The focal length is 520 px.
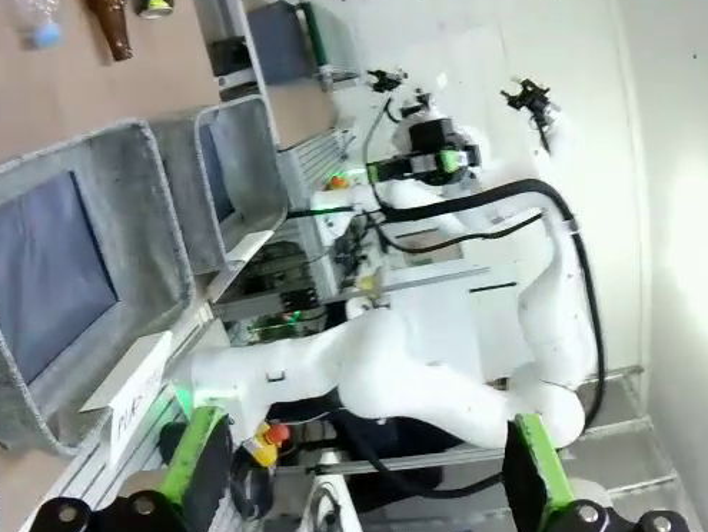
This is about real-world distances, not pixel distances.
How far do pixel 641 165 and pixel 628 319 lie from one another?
4.540 feet

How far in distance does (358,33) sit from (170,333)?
11.409 feet

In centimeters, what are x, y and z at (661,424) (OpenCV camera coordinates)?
(259.5, 128.1, 368.0)

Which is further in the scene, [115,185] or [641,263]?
[641,263]

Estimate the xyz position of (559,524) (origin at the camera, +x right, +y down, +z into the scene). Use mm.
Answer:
(42, 51, 90)

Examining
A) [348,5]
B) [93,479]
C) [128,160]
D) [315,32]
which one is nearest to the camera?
[128,160]

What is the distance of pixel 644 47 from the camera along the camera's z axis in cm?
305.2

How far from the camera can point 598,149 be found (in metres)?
3.607

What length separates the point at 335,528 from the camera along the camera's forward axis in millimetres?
1170

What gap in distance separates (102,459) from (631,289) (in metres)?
4.362

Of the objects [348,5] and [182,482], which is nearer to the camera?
[182,482]

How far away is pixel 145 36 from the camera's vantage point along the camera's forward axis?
0.693 m

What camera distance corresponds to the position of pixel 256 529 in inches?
41.77

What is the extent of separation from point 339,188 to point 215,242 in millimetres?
1872

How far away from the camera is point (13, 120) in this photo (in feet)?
1.404

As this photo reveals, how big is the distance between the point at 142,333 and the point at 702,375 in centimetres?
366.8

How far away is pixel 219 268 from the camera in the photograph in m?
0.681

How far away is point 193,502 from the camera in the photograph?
10.5cm

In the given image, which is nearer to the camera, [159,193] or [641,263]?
[159,193]

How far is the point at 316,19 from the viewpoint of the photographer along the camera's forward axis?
70.87 inches

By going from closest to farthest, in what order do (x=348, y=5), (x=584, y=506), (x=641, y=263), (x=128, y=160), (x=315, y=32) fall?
1. (x=584, y=506)
2. (x=128, y=160)
3. (x=315, y=32)
4. (x=348, y=5)
5. (x=641, y=263)

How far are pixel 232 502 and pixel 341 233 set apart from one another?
153.0 centimetres

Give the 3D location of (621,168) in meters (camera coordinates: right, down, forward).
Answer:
(2.083, -0.782, 3.638)
